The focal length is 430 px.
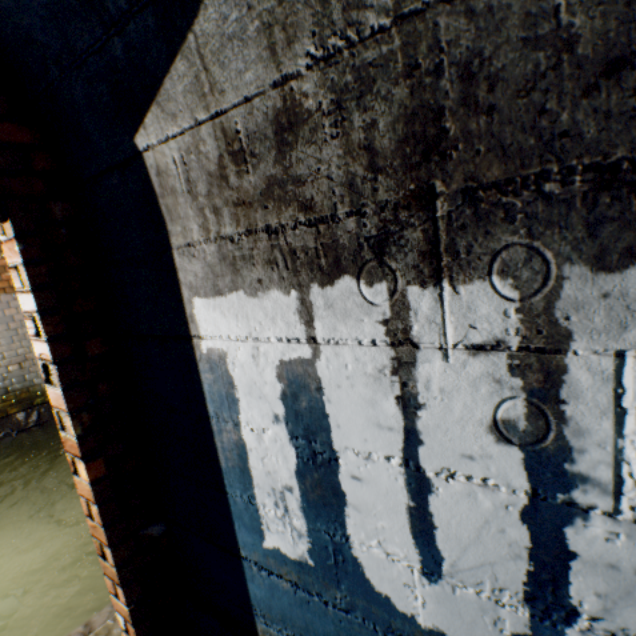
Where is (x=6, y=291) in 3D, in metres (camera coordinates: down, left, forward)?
(-0.33, 4.14, 5.69)

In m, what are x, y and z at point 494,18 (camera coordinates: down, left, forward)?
(-0.52, -0.31, 0.79)

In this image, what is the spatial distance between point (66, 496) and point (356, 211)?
518 centimetres

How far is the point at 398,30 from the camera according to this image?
89 cm

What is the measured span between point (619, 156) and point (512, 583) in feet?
3.16

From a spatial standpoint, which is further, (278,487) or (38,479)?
(38,479)

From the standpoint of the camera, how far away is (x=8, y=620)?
2.81 meters

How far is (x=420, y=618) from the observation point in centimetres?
122

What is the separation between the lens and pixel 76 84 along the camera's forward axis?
1.56m

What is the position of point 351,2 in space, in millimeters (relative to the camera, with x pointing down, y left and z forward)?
(-647, -69, 922)

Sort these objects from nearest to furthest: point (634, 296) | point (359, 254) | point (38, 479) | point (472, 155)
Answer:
point (634, 296) → point (472, 155) → point (359, 254) → point (38, 479)

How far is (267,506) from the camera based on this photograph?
1.58 metres

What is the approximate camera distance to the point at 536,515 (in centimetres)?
94

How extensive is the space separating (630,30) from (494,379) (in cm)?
64

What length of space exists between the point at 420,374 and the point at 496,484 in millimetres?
310

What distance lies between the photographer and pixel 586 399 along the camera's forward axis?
0.83 metres

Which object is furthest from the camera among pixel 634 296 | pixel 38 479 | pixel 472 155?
pixel 38 479

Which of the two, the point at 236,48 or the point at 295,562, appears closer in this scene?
the point at 236,48

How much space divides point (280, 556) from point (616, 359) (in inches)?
54.0

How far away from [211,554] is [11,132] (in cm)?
197

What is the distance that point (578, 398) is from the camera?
2.74ft

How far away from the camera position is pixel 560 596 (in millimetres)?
943

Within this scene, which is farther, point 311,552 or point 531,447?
point 311,552
